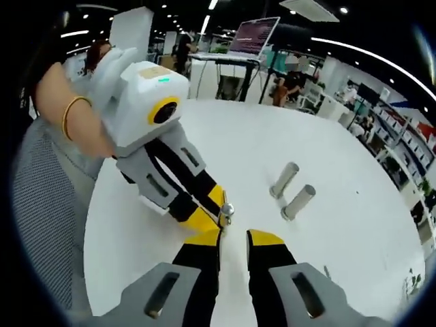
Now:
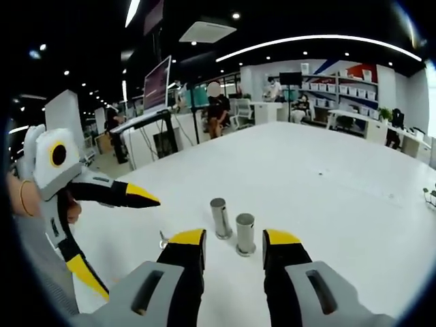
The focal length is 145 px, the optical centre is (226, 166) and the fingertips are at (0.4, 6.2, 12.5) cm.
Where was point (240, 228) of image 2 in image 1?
[300, 196]
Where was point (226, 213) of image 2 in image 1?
[292, 178]
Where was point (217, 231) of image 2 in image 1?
[273, 187]
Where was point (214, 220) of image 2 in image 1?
[280, 177]
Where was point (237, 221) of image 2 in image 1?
[304, 188]
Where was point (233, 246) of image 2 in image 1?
[279, 208]
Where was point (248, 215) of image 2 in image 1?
[312, 188]
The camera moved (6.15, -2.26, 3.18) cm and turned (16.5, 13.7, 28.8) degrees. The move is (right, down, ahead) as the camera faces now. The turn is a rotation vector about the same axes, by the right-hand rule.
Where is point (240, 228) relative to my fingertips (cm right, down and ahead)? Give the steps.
Match in image 1: (300, 196)
Lens distortion: too large to triangulate
Estimated depth ≈ 14.3 cm
Right of the camera ≈ 1.5 cm
Down from the camera ≈ 6.6 cm
Offset = (right, down, depth) − fingertips = (1.5, 6.6, 14.3) − (0.4, 6.2, 12.5) = (1.1, 0.4, 1.8) cm
Would the fingertips close on that exact spot? no
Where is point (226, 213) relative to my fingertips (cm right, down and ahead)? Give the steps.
Match in image 1: (292, 178)
Lens distortion: too large to triangulate
Estimated depth ≈ 17.7 cm
Right of the camera ≈ 0.0 cm
Down from the camera ≈ 5.9 cm
Offset = (right, down, depth) − fingertips = (0.0, 5.9, 17.7) − (0.4, 6.2, 12.5) = (-0.4, -0.3, 5.2) cm
Would the fingertips close on that exact spot? no
